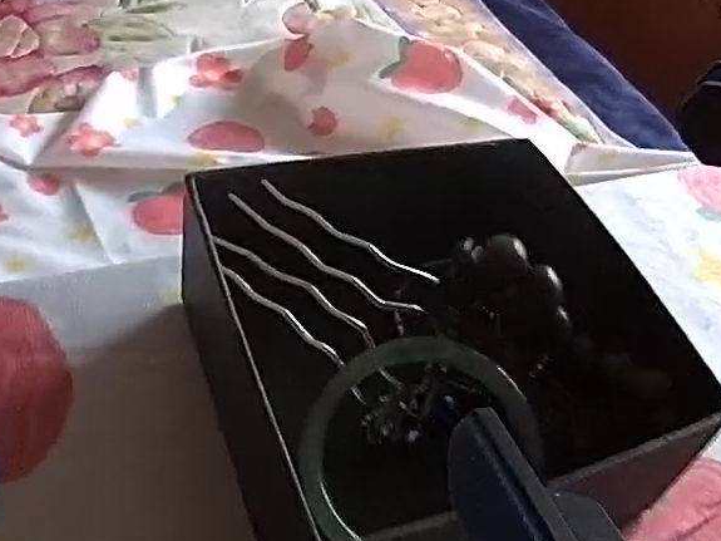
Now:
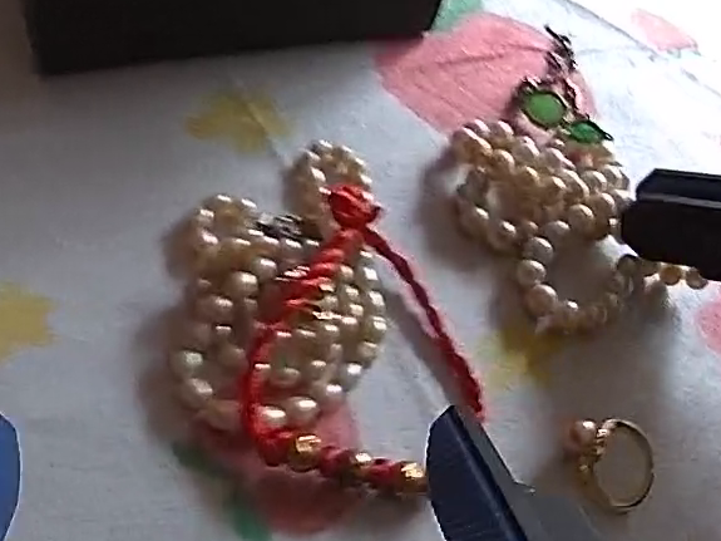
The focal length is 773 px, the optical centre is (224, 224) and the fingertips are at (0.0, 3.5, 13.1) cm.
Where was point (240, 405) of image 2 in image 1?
out of view
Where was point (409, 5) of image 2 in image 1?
[638, 507]
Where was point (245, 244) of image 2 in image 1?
out of view
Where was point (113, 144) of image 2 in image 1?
out of view
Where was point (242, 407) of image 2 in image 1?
out of view
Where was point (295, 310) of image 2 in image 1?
out of view
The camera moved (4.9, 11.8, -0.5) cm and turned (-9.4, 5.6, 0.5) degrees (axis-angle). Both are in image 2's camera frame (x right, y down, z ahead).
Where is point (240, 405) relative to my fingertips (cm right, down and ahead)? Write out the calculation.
Match in image 1: out of view, so can't triangulate
Estimated depth ~ 14.6 cm
Right of the camera = (x - centre x) * depth / focal length = (240 - 224) * 14.6 / 773 = 0.3 cm
Down from the camera = (y - centre y) * depth / focal length = (405 - 224) * 14.6 / 773 = 3.4 cm
From the fingertips = (right, down, depth) - fingertips = (0.3, 3.4, 14.6) - (0.0, 3.5, 13.1) = (0.3, -0.1, 1.5) cm
Is that point where the fingertips would close? maybe
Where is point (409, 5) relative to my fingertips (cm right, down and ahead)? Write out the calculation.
Match in image 1: (638, 507)
Lens distortion: too large to triangulate
Estimated depth ~ 22.7 cm
Right of the camera ~ 5.7 cm
Down from the camera ~ -6.7 cm
From the fingertips = (right, down, depth) - fingertips = (5.7, -6.7, 22.7) - (0.0, 3.5, 13.1) = (5.7, -10.2, 9.6) cm
Is that point where the fingertips would close? no
